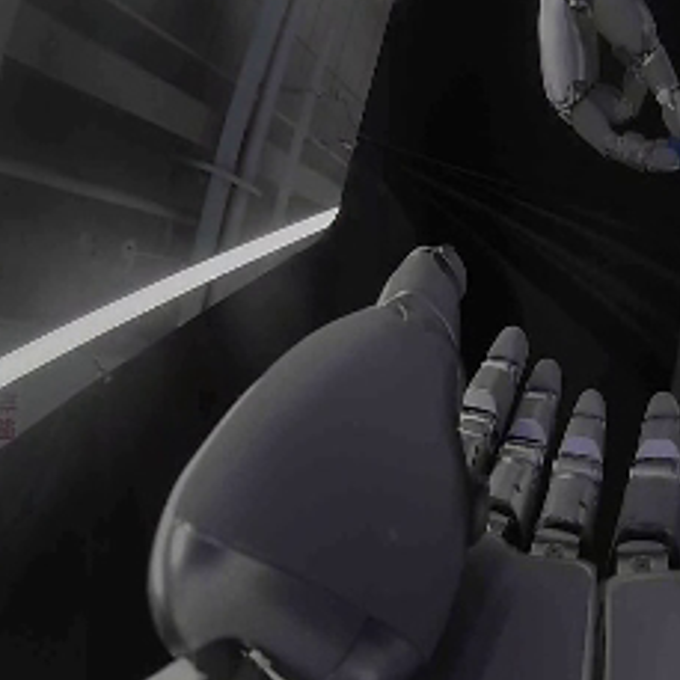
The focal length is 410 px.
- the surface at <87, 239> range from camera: 1.9 meters.
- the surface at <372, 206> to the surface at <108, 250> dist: 1.5 meters.
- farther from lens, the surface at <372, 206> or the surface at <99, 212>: The surface at <99, 212>.
